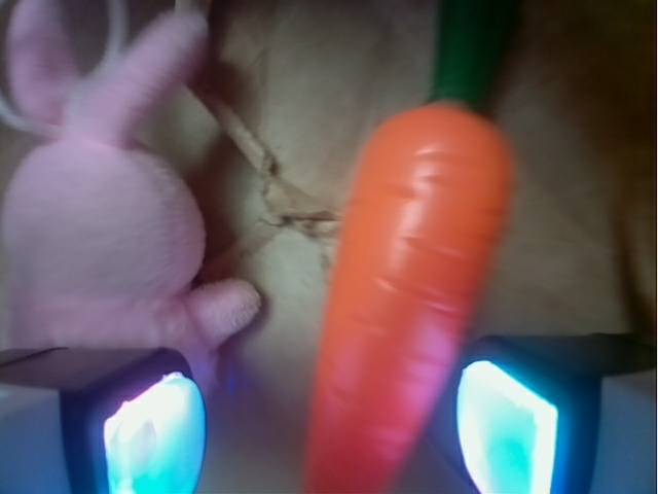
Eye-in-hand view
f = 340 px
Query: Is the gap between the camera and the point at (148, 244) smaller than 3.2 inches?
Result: yes
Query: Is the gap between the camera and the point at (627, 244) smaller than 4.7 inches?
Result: yes
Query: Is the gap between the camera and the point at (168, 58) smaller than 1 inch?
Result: no
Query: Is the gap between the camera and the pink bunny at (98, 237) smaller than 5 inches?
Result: yes
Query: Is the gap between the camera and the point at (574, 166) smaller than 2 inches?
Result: no
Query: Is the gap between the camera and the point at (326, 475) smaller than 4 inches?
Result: yes
